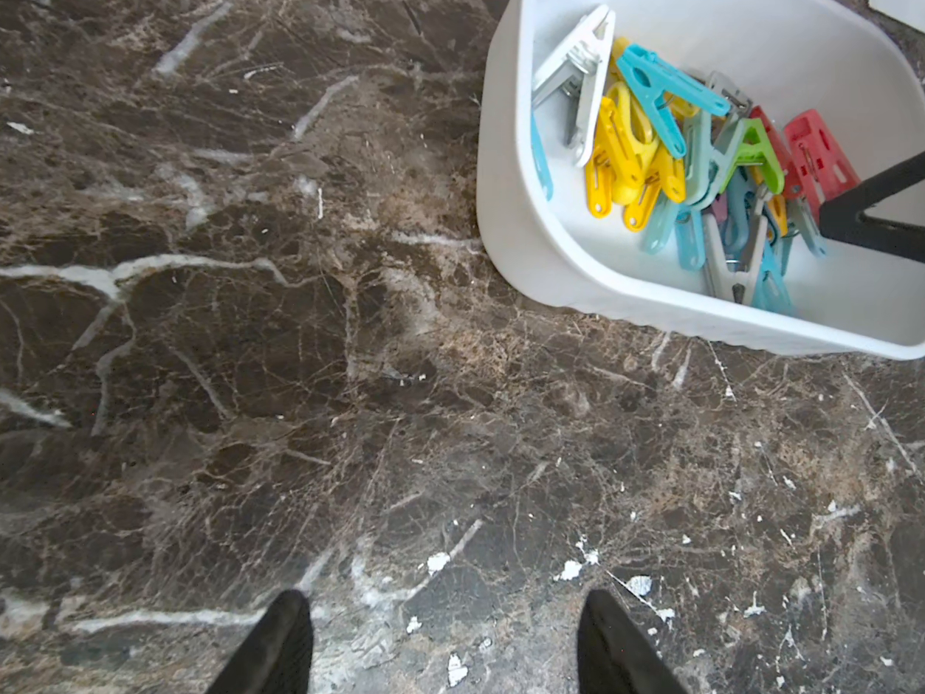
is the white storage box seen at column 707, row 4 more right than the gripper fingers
yes
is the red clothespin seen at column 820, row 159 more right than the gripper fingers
yes
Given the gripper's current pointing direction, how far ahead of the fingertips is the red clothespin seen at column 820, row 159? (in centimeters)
~20.9cm
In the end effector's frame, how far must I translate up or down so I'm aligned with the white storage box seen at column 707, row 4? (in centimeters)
11.6cm up
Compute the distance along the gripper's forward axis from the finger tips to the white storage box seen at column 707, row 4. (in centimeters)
~22.5cm
